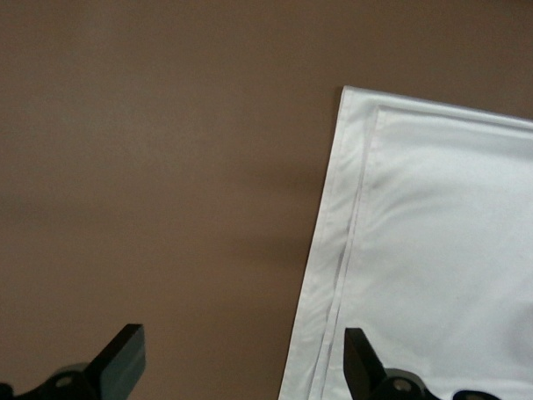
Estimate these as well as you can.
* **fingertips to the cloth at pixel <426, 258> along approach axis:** 29 cm
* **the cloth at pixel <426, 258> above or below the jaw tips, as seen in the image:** above
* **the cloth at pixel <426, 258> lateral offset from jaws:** 22 cm right
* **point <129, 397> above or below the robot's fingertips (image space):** below
